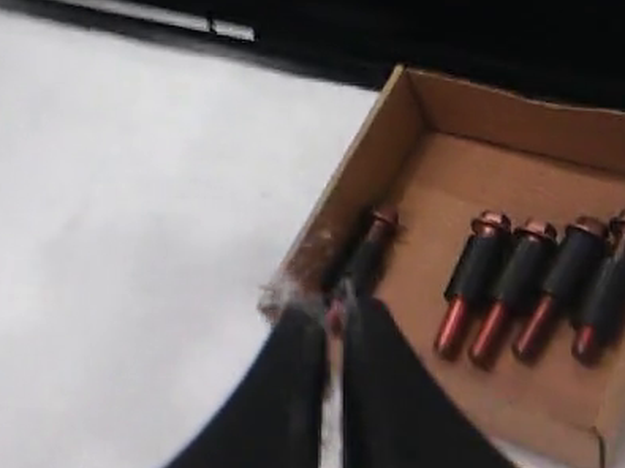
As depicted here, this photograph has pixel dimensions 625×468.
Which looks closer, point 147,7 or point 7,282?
point 7,282

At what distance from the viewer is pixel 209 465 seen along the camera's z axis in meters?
0.08

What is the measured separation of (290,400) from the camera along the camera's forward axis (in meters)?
0.09

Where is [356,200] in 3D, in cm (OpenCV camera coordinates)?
(2.4, -1.8, 41.5)

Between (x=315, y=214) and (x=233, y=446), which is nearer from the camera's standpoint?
(x=233, y=446)

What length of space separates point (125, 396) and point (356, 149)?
0.17 m

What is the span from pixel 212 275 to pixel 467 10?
0.761 feet

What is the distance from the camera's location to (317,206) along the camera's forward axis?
0.40 m

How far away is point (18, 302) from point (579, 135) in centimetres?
32.5

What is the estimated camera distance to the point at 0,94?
56.1cm

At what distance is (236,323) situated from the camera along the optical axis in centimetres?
41.1

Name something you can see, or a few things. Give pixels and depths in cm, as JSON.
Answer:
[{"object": "box", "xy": [507, 413], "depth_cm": 33.4}]

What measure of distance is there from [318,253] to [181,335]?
0.277 ft

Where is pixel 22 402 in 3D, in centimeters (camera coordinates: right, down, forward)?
(-15.0, 8.6, 41.8)

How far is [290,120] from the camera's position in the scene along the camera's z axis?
0.48 metres

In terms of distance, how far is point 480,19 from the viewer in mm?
482

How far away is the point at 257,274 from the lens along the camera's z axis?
0.42m

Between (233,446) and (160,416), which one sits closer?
(233,446)
